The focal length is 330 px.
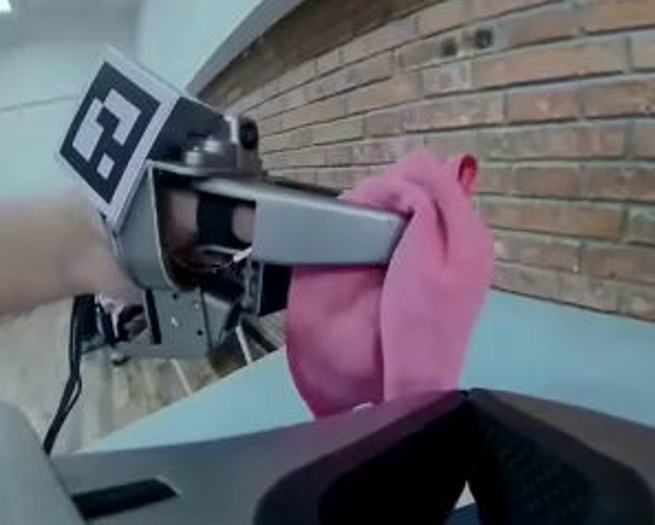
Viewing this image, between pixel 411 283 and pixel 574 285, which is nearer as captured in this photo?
pixel 411 283

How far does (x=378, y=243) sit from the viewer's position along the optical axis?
0.15m

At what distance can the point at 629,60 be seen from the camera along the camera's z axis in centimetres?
23.6

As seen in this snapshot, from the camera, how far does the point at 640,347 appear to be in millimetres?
285

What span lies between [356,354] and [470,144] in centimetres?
45.3

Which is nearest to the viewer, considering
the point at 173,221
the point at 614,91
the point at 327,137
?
the point at 173,221

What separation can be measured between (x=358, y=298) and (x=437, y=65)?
20.14 inches

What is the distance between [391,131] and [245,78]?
0.82m

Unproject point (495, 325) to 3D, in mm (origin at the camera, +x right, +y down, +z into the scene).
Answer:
(239, 101, 450)

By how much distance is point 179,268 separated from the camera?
16.5 cm

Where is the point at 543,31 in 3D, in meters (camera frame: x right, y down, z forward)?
(0.267, -0.320, 0.318)

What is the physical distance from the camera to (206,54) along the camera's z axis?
3.697 feet

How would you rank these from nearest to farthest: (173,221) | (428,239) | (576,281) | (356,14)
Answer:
(428,239) < (173,221) < (576,281) < (356,14)

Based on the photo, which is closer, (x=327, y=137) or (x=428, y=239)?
(x=428, y=239)

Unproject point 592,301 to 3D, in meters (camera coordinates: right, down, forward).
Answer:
(0.378, 0.072, 0.383)

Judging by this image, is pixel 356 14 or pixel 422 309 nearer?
pixel 422 309

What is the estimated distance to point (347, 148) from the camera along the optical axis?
0.78 m

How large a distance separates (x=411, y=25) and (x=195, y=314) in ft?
1.95

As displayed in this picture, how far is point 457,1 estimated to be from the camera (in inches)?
16.31

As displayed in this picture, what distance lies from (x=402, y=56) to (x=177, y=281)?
1.926 ft

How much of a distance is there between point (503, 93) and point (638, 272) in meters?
0.34

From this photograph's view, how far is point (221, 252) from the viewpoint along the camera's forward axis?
170mm

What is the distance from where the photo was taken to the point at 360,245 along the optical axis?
0.15m
